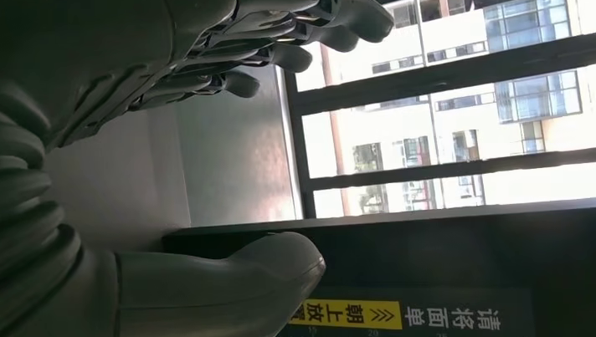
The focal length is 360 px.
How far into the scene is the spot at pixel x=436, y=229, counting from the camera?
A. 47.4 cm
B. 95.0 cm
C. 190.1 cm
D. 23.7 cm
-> D
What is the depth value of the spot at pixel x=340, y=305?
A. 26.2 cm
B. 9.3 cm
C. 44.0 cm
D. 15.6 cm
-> A
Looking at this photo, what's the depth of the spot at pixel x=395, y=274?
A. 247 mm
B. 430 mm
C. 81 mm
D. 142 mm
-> A
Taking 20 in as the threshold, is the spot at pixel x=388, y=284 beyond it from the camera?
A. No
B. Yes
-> A
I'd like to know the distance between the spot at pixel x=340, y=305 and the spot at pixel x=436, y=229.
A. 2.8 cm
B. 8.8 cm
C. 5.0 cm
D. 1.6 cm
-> B
